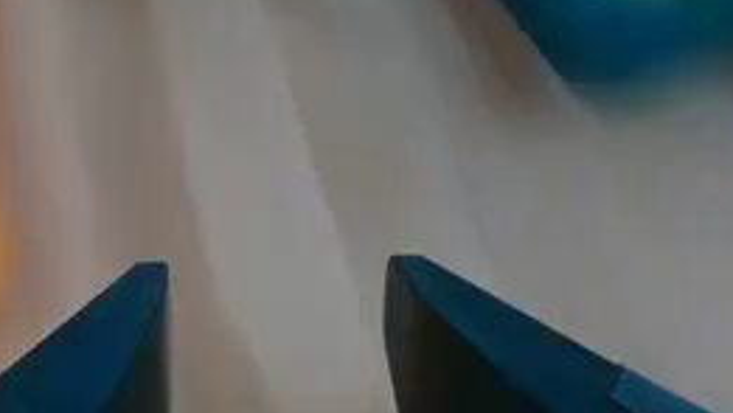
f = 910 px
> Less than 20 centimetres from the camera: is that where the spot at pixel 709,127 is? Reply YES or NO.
NO.
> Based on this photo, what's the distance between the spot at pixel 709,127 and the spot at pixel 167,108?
186 millimetres.
